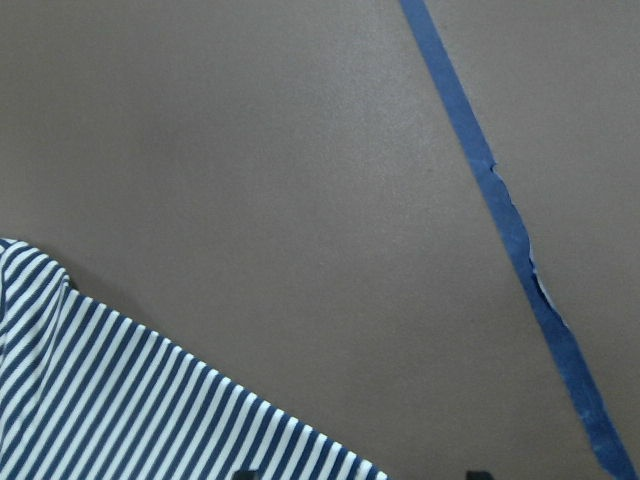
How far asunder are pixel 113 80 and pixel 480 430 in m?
0.23

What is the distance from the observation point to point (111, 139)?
0.728ft

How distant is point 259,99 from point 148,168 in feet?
0.20

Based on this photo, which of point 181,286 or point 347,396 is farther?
point 181,286

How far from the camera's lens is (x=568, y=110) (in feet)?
0.62

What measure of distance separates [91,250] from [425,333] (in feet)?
0.50

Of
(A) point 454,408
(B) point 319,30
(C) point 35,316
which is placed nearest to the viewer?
(A) point 454,408

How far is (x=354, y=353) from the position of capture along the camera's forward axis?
182 mm

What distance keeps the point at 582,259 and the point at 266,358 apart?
0.13 metres

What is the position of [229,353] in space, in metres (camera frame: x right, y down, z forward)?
(-0.038, 0.047, 0.189)

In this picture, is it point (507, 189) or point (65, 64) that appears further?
point (65, 64)

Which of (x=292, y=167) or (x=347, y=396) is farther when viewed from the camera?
(x=292, y=167)

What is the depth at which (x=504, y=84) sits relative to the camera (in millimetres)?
196

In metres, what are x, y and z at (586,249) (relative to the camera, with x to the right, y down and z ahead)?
(0.101, 0.004, 0.176)

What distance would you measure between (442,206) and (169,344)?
0.13m

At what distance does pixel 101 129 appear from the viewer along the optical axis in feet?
0.73

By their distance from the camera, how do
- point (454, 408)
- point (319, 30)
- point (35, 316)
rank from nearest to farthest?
point (454, 408)
point (35, 316)
point (319, 30)

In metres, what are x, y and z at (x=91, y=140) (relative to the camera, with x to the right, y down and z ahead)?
(-0.111, -0.047, 0.224)

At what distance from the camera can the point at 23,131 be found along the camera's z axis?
0.23 metres

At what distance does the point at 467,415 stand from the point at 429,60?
148 millimetres

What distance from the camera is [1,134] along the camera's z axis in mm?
233

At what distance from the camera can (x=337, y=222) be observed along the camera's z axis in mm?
195

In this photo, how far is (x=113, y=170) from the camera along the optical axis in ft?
0.71
